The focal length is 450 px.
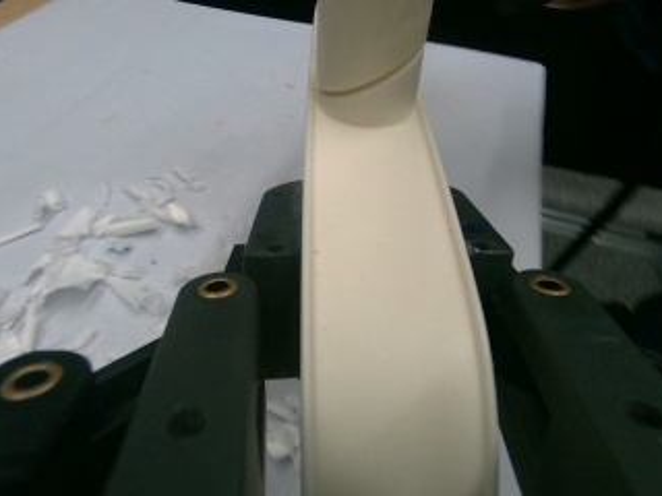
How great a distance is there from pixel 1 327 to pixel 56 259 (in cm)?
4.4

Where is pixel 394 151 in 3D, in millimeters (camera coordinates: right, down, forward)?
(14, -21, 96)

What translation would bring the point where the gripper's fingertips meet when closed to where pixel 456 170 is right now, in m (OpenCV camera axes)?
(0.083, -0.051, 0.212)

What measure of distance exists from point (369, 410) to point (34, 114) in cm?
37.3

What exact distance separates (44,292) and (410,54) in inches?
8.53

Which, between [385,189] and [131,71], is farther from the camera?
[131,71]

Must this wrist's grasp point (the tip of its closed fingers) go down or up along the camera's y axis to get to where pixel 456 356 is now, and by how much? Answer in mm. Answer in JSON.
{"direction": "down", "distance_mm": 20}

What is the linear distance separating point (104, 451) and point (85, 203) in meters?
0.246

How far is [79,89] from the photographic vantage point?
362 mm

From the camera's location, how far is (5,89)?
1.162 ft

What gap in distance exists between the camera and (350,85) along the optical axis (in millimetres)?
100

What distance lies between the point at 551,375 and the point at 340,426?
2.9 centimetres

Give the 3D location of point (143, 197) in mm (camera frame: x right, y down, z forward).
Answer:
(-116, -32, 279)

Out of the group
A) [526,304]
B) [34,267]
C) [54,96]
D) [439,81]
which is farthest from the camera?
[439,81]

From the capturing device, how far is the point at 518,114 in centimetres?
38.1

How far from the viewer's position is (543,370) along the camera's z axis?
0.061 m

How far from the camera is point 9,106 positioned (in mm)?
340

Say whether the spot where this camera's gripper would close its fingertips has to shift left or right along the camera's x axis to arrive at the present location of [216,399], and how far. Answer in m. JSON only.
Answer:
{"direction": "left", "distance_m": 0.020}

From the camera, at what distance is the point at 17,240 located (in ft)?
0.816

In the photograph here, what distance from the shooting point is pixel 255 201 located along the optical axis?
0.929 feet

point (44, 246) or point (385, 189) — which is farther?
point (44, 246)

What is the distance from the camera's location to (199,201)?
0.280m

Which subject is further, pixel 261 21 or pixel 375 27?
pixel 261 21

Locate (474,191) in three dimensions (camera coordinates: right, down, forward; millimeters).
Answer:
(98, -39, 304)

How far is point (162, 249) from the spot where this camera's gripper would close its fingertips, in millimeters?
175

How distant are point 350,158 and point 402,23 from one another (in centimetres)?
3.0

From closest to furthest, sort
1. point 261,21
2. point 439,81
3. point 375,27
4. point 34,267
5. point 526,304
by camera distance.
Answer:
point 526,304
point 375,27
point 34,267
point 439,81
point 261,21
